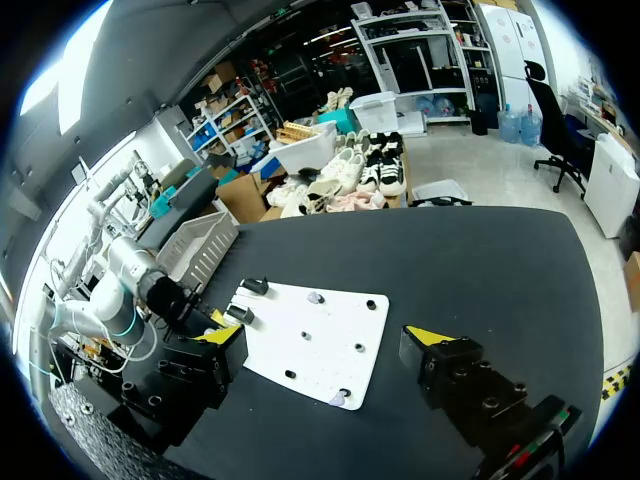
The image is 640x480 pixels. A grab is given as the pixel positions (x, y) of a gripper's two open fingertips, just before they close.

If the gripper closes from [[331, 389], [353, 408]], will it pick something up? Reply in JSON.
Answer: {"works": true}

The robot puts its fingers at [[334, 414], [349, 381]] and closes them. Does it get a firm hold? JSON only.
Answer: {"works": true}

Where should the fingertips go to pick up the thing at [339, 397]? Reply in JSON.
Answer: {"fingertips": [[330, 389], [355, 407]]}

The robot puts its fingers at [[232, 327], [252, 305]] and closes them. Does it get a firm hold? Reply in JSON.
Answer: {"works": true}

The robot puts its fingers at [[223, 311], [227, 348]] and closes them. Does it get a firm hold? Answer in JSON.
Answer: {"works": false, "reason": "misses"}

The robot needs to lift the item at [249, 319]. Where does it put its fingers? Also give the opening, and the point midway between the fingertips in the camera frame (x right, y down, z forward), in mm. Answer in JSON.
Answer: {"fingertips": [[240, 300], [247, 336]], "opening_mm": 86, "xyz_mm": [-143, 117, 342]}

